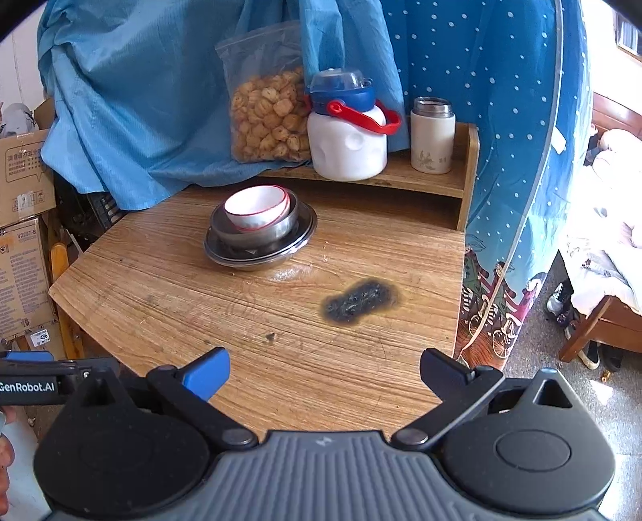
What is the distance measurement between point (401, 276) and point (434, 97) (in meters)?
0.272

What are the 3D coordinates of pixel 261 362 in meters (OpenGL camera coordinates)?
(-0.065, -0.086, -0.290)

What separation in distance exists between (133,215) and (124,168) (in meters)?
0.114

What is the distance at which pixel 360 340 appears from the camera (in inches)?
11.68

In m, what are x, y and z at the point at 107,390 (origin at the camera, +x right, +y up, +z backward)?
(-0.063, -0.032, -0.064)

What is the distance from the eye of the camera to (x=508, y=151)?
1.187ft

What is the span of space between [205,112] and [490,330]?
2.643 feet

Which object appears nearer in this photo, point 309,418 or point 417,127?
point 309,418

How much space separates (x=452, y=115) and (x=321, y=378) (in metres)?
0.378

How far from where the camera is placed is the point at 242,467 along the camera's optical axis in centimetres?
4.6

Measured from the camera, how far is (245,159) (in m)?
0.492

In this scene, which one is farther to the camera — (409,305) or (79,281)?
(79,281)

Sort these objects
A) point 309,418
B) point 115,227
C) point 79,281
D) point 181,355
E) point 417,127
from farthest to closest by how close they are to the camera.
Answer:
point 115,227
point 79,281
point 417,127
point 181,355
point 309,418

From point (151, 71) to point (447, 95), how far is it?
53.5 centimetres

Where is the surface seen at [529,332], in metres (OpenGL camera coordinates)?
(0.898, -0.239, -1.069)

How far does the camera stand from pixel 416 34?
312 millimetres

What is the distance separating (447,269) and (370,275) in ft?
0.330

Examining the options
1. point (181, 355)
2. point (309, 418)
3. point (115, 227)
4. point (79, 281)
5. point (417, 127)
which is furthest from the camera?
point (115, 227)

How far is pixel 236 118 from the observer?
43.5cm

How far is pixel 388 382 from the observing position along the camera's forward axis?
0.851ft

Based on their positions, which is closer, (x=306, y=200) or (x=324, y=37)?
(x=324, y=37)

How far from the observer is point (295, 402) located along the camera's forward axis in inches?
10.04

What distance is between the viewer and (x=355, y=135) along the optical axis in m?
0.350
